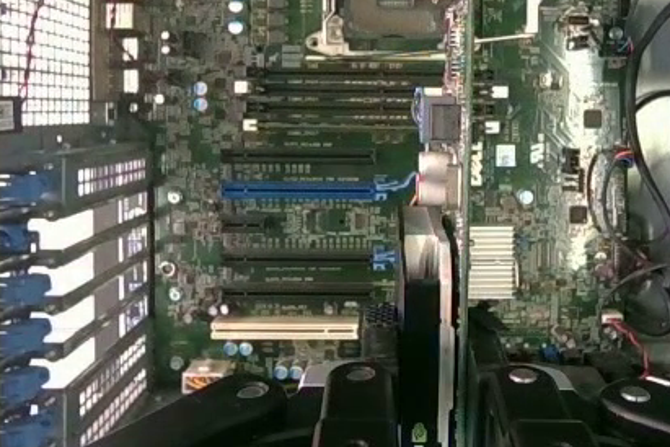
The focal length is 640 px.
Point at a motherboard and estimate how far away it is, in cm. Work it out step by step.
Position in the image: (325, 88)
Opposite edges: (147, 116), (621, 116)
Size in pixels = 621 - 147 = 474 px
Physical size: about 28.4 cm
Distance from the camera = focal length * physical size / size in pixels = 640 * 28.4 / 474 = 38.3 cm
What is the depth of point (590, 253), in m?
0.389
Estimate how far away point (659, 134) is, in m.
0.401
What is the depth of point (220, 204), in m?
0.383
